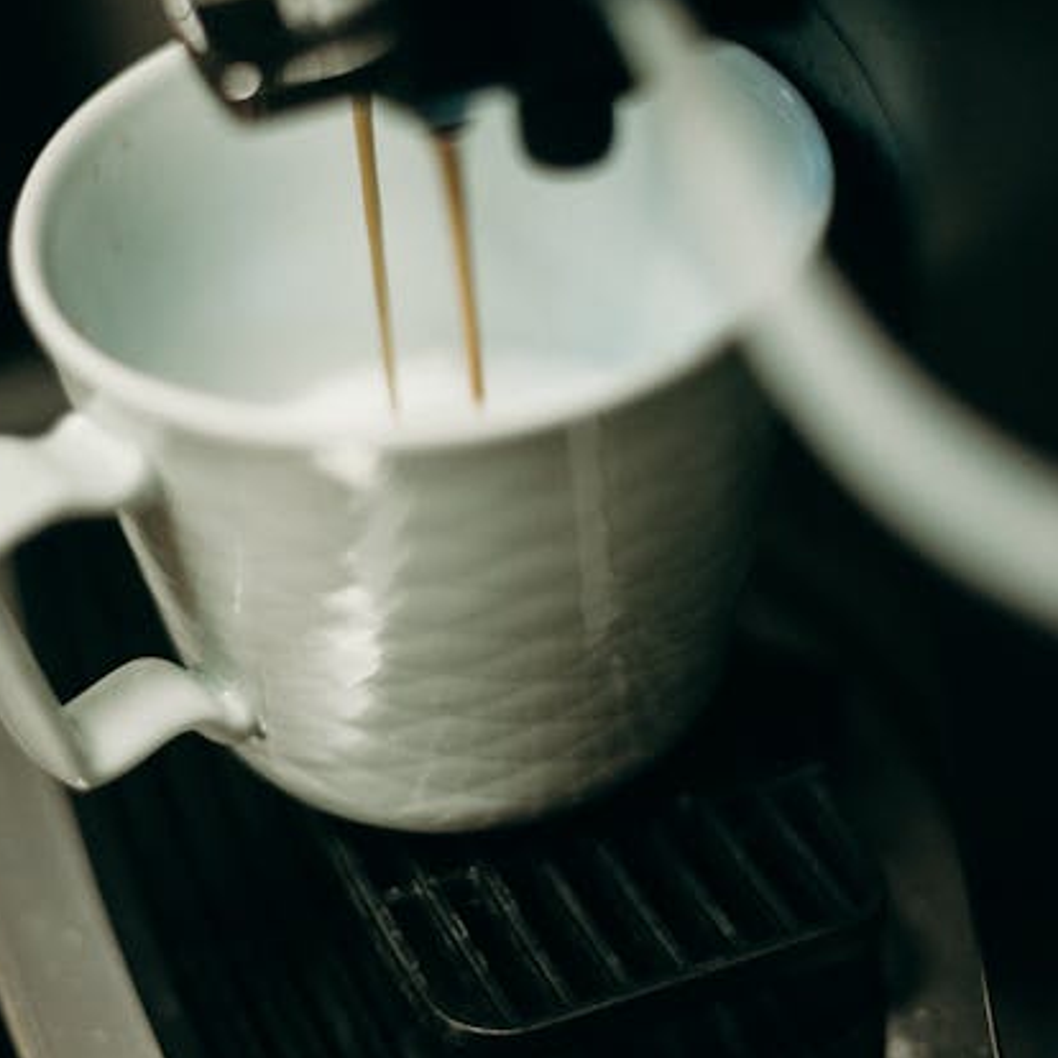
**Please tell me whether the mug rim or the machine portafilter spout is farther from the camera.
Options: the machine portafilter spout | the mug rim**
the mug rim

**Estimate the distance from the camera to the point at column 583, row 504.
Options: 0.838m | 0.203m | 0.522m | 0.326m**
0.326m

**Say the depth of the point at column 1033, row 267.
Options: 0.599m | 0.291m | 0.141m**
0.291m

